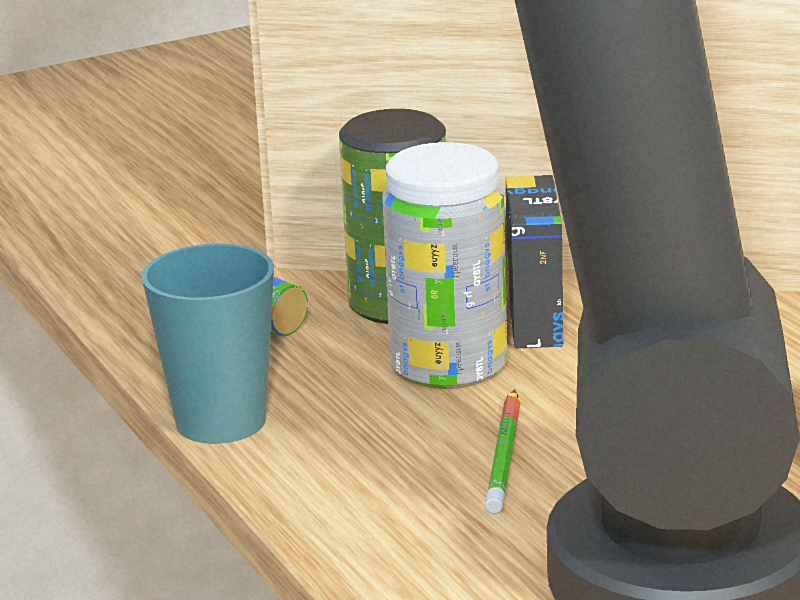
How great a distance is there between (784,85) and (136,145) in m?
0.546

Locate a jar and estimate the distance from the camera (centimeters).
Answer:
[445,265], 127.0 centimeters

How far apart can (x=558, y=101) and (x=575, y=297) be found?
0.444 m

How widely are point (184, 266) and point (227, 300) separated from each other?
2.75 inches

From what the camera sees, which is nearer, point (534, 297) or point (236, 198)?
point (534, 297)

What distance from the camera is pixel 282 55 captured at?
4.618ft

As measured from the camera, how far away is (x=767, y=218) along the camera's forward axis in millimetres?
1393

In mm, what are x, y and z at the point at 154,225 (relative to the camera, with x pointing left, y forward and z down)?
(171, 1546, -52)

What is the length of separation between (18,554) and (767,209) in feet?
2.954

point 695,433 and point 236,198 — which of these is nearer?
point 695,433

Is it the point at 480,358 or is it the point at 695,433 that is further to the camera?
the point at 480,358

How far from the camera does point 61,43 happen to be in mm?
1853

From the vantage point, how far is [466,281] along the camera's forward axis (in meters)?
1.277

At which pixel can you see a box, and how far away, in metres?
(534,261), 1.329 metres

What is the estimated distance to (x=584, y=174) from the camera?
99.2 centimetres

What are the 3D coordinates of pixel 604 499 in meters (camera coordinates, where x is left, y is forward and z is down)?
(-0.101, 1.093, 0.098)

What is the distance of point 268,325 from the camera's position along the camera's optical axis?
4.103 feet

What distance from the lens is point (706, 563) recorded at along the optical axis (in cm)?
106.7

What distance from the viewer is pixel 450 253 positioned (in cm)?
126.7
